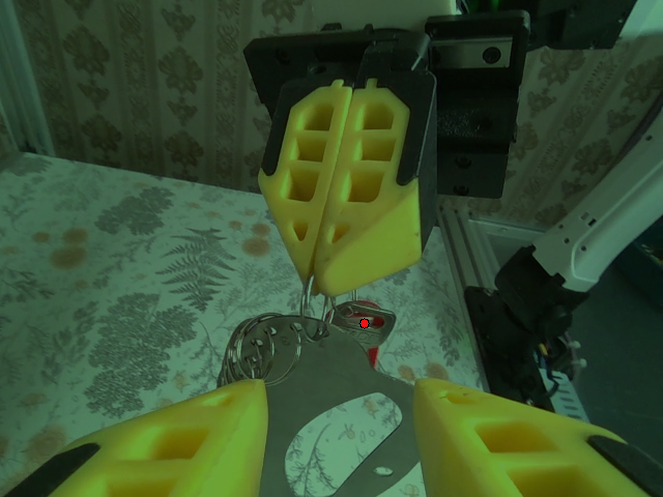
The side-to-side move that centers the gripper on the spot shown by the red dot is 0.3 inches right.
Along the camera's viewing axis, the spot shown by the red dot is 5.3 inches out.
